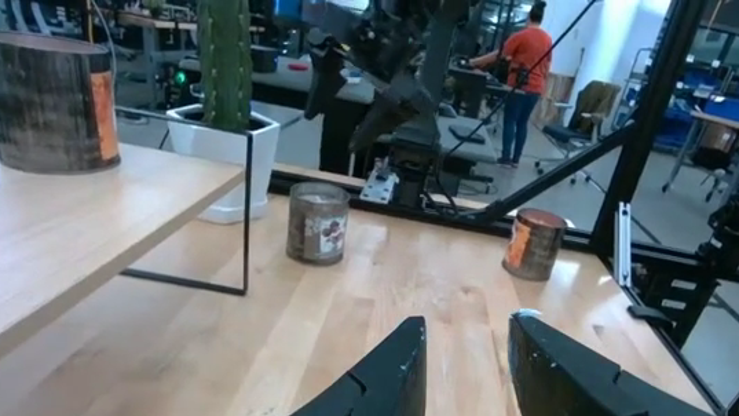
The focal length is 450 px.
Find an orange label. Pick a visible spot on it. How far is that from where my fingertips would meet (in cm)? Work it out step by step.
Where the fingertips would meet: pixel (464, 330), depth ≈ 11.0 cm
Orange label: pixel (103, 101), depth ≈ 34.0 cm
Forward = object depth − fingertip depth = 34.0 − 11.0 = 23.0 cm
Right of the fingertips ≈ -25.6 cm
Down from the fingertips ≈ -13.6 cm
Total distance = √(forward² + right² + down²) = √(23.0² + (-25.6)² + (-13.6)²) = 37.0 cm
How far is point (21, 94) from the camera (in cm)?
30.4
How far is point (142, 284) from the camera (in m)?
0.472
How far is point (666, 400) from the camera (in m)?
0.064
